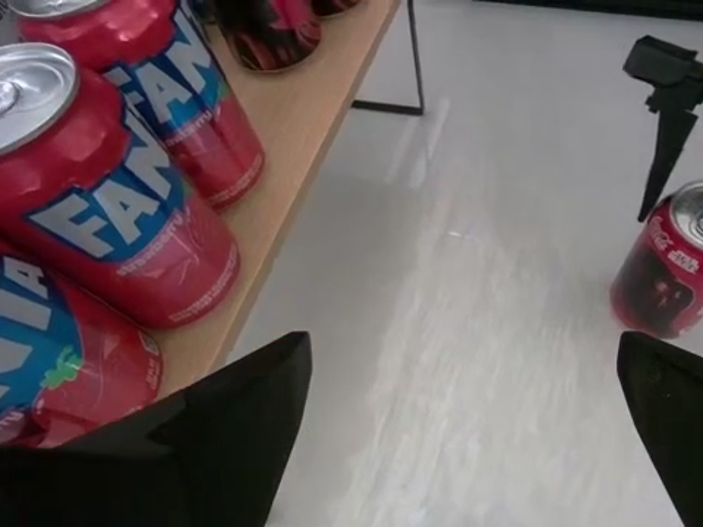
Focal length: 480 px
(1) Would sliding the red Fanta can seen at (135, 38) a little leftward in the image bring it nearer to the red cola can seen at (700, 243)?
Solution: no
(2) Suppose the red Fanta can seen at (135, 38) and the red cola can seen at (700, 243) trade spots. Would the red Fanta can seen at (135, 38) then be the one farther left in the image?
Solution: no
